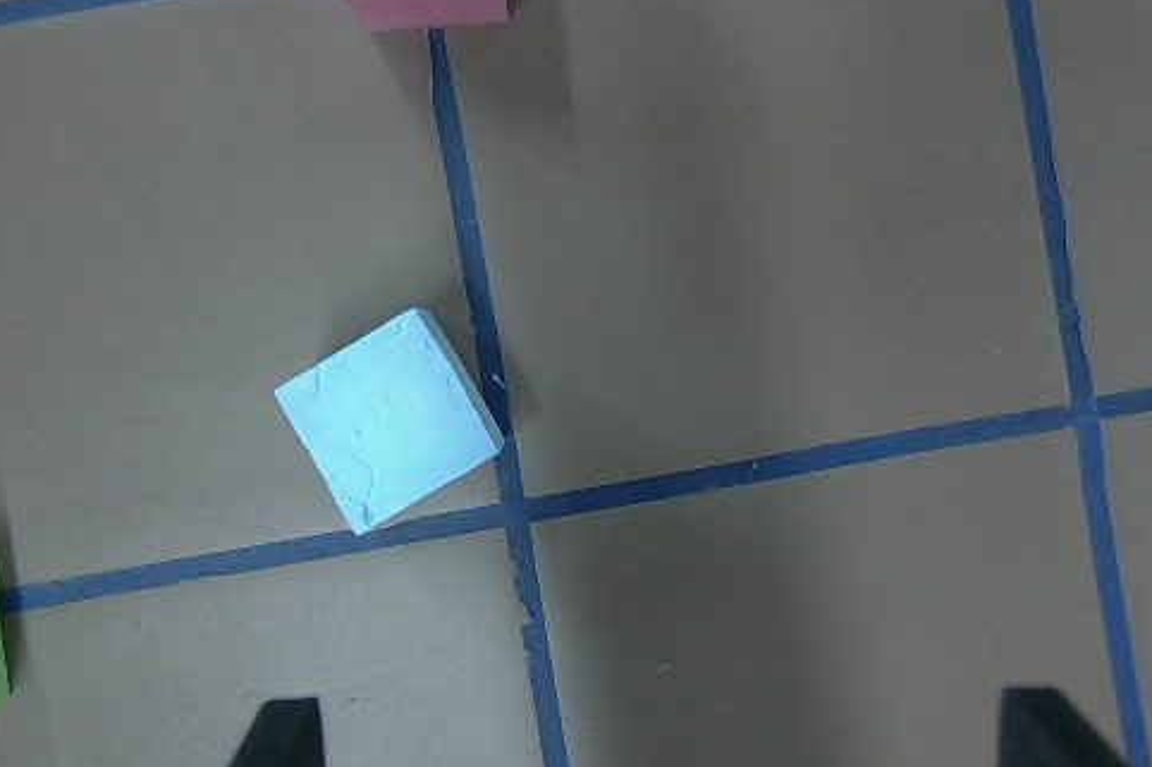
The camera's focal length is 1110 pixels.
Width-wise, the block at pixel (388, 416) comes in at 62 millimetres.
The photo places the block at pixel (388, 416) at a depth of 398 millimetres.
